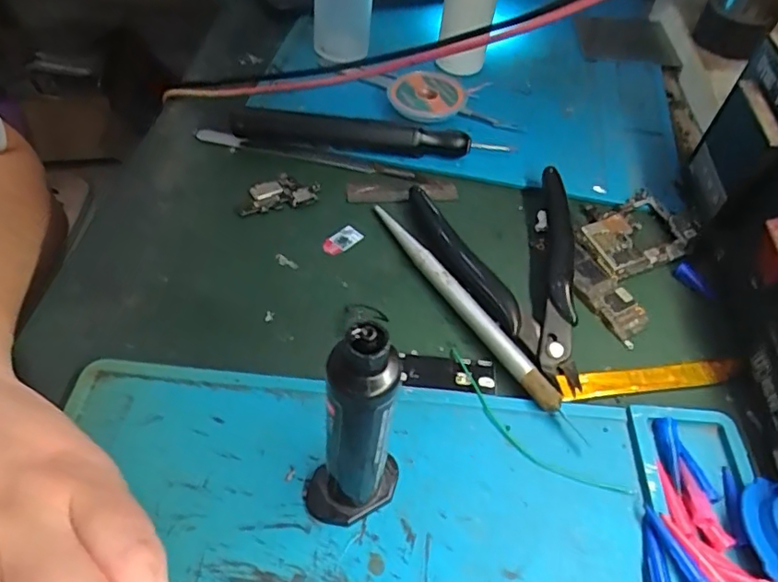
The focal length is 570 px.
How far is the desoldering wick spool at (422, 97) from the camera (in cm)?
32.1
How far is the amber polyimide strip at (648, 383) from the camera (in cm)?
23.0
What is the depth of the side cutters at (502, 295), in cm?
25.5
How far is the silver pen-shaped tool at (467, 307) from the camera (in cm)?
24.5
